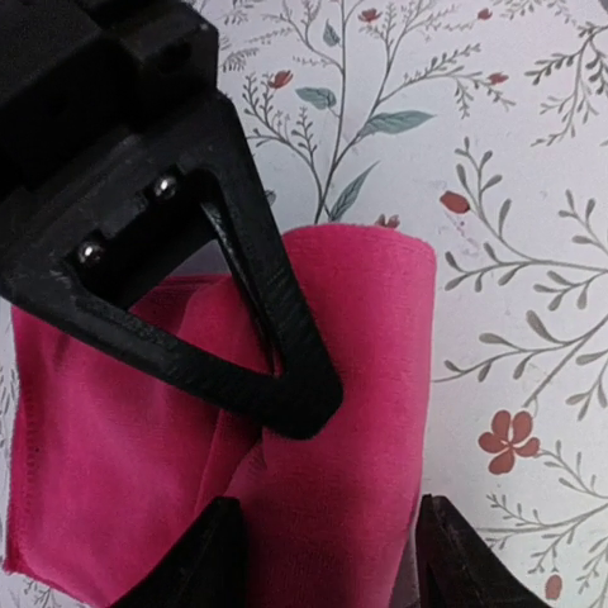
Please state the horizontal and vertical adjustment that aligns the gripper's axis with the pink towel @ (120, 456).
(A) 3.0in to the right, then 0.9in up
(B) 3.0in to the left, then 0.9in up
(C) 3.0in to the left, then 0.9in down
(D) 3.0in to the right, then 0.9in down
C

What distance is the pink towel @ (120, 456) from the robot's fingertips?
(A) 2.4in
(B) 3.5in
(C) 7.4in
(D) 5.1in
B

